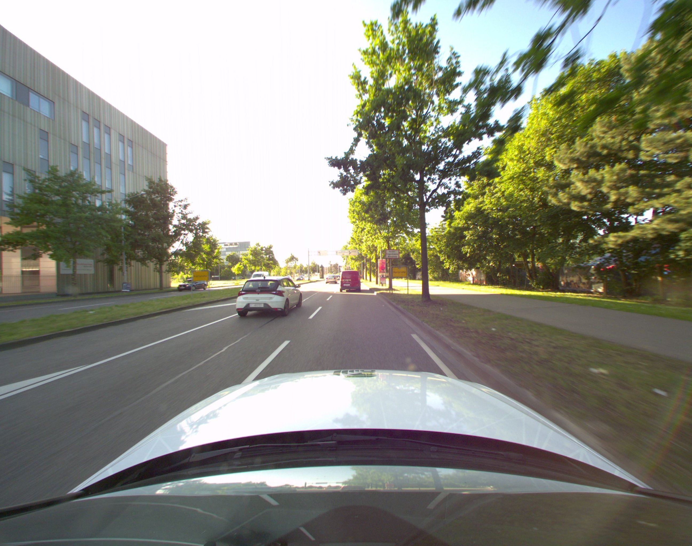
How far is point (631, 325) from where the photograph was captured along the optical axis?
18.7ft

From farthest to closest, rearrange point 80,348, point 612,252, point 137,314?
point 612,252, point 137,314, point 80,348

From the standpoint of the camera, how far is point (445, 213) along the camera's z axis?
562 inches

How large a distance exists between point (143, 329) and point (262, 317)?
325 centimetres

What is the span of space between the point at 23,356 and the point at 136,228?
29.0m

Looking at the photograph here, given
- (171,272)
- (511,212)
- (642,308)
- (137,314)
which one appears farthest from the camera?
(171,272)

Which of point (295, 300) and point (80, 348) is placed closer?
point (80, 348)

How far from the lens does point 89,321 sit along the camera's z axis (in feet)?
25.6

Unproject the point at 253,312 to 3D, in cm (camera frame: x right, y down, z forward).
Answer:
(-309, 128, 818)

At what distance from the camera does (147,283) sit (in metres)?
37.8

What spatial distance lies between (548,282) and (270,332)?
22623 mm

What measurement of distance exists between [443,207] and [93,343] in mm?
12147

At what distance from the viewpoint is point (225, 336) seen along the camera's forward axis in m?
6.33

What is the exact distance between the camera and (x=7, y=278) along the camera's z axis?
26106mm

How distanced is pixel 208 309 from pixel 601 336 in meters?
12.7

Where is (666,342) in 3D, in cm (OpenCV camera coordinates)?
(544, 122, 446)

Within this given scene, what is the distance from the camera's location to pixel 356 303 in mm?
12615

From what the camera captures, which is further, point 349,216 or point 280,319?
point 349,216

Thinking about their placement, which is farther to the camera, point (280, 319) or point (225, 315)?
point (225, 315)

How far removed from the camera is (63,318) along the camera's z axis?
8357 millimetres

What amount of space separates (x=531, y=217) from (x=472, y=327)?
46.6ft

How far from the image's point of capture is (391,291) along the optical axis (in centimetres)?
1759

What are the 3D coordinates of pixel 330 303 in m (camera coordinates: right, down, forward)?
(-1.01, 1.59, 12.98)
